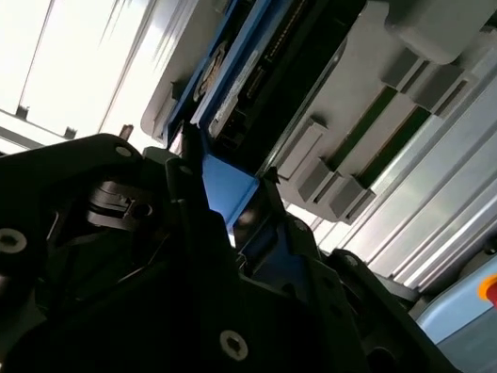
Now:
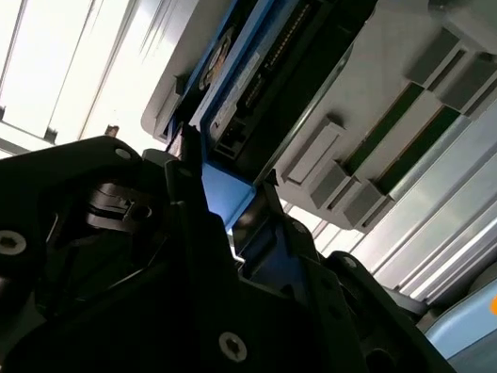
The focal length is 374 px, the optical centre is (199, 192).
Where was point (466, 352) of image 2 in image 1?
[456, 336]
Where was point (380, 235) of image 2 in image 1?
[373, 230]
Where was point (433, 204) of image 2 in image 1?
[421, 199]
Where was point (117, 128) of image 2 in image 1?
[131, 127]
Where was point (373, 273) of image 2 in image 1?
[368, 265]
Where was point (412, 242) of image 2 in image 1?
[403, 233]
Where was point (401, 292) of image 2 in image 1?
[395, 280]
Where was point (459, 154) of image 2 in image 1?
[443, 149]
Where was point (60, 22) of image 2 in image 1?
[80, 31]
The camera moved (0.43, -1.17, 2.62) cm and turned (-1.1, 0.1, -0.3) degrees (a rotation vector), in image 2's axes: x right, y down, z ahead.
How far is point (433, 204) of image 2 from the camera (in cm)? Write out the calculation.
In image 1: (421, 199)
Lens distortion: small
Corrected for the turn = (421, 199) rotated by (1.1, -0.1, 0.3) degrees = (420, 193)
Shift in x = 420 - 433 = -13 px
Pixels from centre = 420 - 199 = 221 px
Depth = (focal length * move right - pixels from centre * move ahead) / shift = (374 * 0.43 - 221 * 2.62) / (-13) = (160.82 - 579.02) / (-13) = -418.2 / (-13) = 32.2 cm
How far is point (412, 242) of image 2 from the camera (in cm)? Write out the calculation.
In image 1: (403, 233)
Lens distortion: small
Corrected for the turn = (403, 233) rotated by (1.1, -0.1, 0.3) degrees = (402, 227)
Shift in y = 227 - 242 = -15 px
Pixels from centre = 227 - 192 = 35 px
Depth = (focal length * move down - pixels from centre * move ahead) / shift = (374 * (-1.17) - 35 * 2.62) / (-15) = (-437.58 - 91.7) / (-15) = -529.28 / (-15) = 35.3 cm
